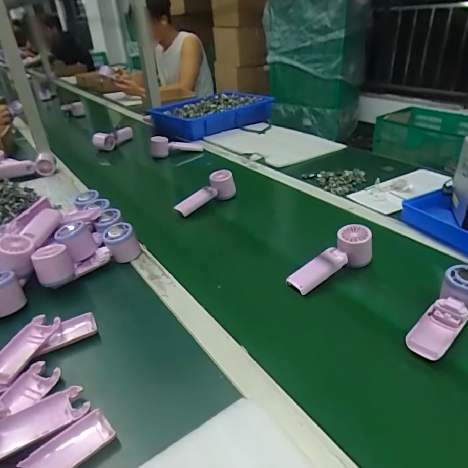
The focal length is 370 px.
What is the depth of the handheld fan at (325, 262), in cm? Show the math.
Endpoints: (301, 295), (371, 231)
Real size ≈ 15.8 cm
Size in pixels = sqrt((371 - 301)^2 + (295 - 231)^2) = 95 px
Distance from the camera = focal length * real size / size in pixels = 370 * 15.8 / 95 = 61.5 cm
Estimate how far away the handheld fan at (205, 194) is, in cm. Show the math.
Endpoints: (173, 208), (234, 183)
Real size ≈ 15.6 cm
Size in pixels = sqrt((234 - 173)^2 + (208 - 183)^2) = 66 px
Distance from the camera = focal length * real size / size in pixels = 370 * 15.6 / 66 = 87.5 cm
